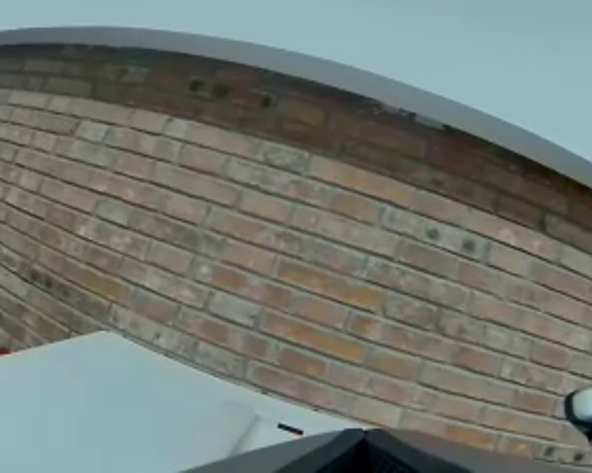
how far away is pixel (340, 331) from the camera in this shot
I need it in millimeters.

633 millimeters.

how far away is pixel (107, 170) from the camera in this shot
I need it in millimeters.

766 millimeters.

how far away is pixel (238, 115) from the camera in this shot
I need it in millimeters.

720 millimeters.

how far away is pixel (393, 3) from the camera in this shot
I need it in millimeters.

541 millimeters.

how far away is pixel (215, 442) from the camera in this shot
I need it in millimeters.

438 millimeters.

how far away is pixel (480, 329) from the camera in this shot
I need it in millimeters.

582 millimeters.

